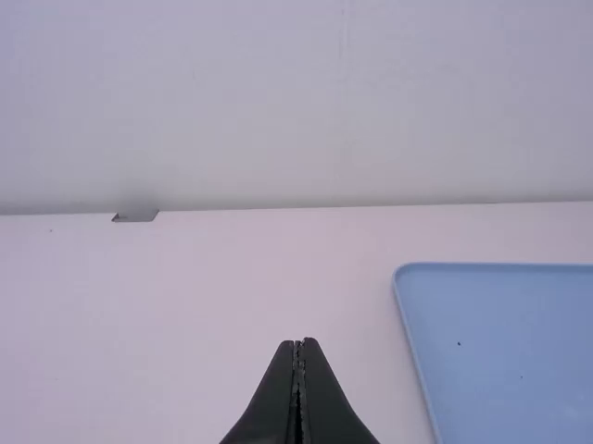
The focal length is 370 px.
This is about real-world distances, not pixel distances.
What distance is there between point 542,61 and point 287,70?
0.352 metres

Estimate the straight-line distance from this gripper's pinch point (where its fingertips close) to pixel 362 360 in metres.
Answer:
0.255

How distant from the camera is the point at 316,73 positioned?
19.70 inches

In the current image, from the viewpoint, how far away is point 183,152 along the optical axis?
1.821ft

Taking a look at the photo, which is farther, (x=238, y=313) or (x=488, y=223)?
(x=488, y=223)

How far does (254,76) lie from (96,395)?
41.7 centimetres

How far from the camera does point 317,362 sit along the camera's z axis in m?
0.078

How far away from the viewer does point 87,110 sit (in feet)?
1.706

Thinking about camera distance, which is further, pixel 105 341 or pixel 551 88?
pixel 551 88

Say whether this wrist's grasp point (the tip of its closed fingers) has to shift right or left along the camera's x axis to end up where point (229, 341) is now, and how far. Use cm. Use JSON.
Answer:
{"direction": "left", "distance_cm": 6.6}

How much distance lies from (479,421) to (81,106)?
0.604 meters

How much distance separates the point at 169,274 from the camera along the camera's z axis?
0.440 metres

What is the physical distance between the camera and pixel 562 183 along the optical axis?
0.595 meters

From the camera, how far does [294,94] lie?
51.6 centimetres

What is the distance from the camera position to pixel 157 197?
0.591 meters

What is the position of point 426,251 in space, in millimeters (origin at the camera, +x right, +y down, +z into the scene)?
(169, 32, 474)

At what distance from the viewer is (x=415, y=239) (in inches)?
19.75

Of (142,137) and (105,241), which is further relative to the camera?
(142,137)

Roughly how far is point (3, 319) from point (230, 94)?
381 mm

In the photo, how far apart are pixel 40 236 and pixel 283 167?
367 millimetres

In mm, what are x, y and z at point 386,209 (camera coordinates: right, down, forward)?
(141, -27, 576)

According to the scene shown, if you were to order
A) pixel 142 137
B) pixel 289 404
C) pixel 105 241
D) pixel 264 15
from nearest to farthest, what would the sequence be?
pixel 289 404, pixel 264 15, pixel 105 241, pixel 142 137

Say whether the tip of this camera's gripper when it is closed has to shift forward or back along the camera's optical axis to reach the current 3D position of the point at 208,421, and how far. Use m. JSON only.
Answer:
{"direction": "forward", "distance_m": 0.185}

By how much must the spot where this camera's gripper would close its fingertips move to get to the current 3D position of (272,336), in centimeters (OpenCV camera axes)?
(-2.5, 7.2, 25.9)

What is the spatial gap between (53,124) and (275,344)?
1.529 feet

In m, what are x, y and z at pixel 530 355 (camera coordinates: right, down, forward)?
(0.212, 0.118, 0.327)

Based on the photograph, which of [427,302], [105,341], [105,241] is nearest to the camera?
[105,341]
